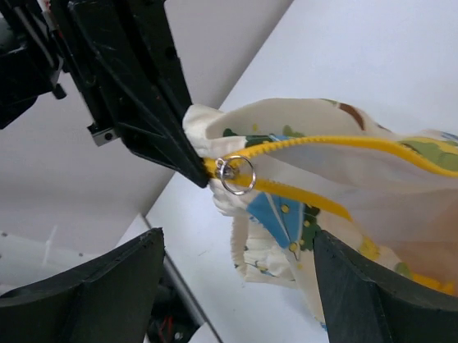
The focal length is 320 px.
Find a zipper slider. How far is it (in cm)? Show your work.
Pixel: (225, 171)
Opposite edges: (215, 175), (256, 175)
Apparent size = 256 − 215 = 41 px
Physical size ≈ 2.3 cm
Depth = focal length × physical size / apparent size = 320 × 2.3 / 41 = 18.0 cm
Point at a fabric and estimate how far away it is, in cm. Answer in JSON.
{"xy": [375, 182], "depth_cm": 21.0}
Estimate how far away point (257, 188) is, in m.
0.19
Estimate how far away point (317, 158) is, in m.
0.19
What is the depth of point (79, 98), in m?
0.65
